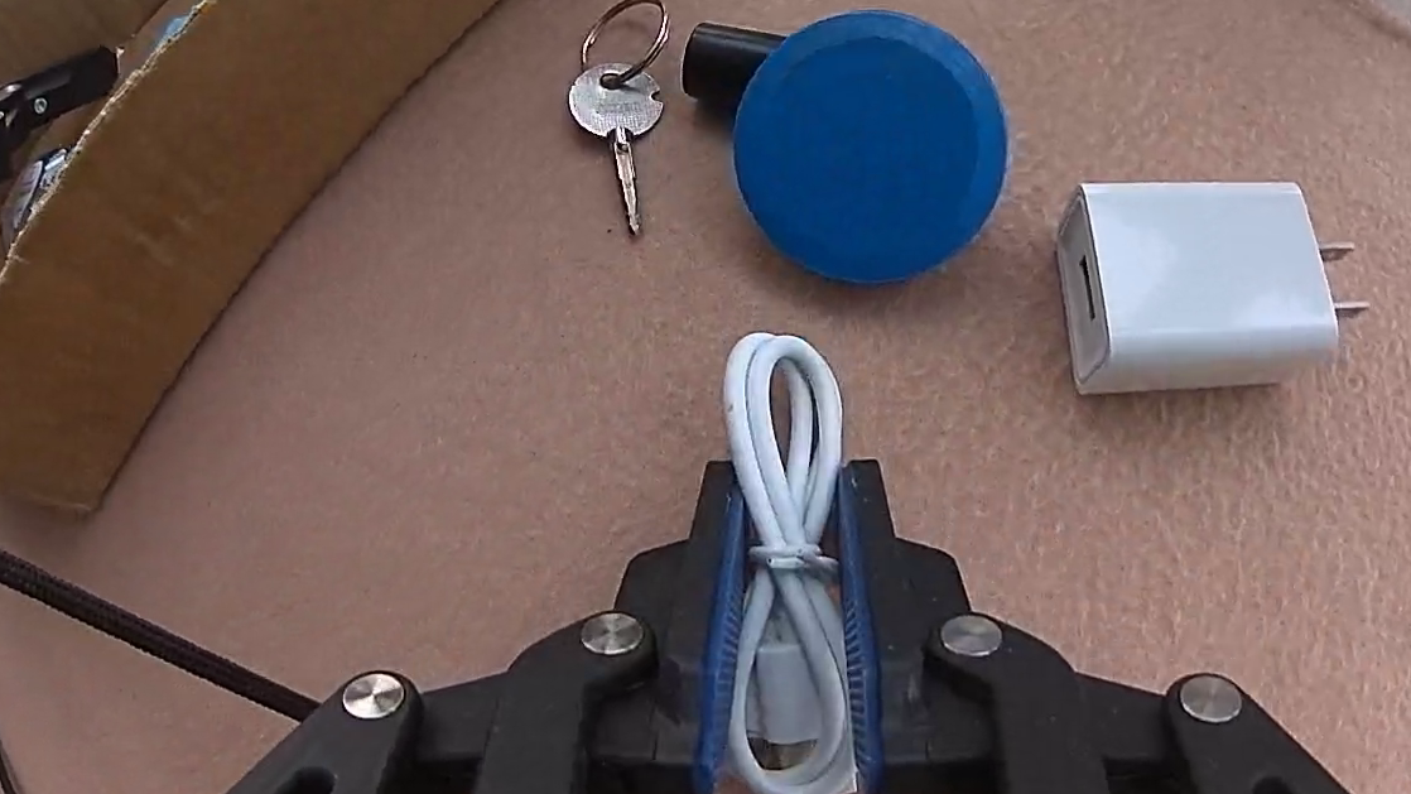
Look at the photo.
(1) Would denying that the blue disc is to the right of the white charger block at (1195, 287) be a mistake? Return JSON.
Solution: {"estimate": "no"}
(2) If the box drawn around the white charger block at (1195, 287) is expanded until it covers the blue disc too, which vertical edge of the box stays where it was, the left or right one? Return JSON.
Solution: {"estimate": "right"}
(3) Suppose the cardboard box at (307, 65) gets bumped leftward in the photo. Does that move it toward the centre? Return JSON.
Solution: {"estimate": "no"}
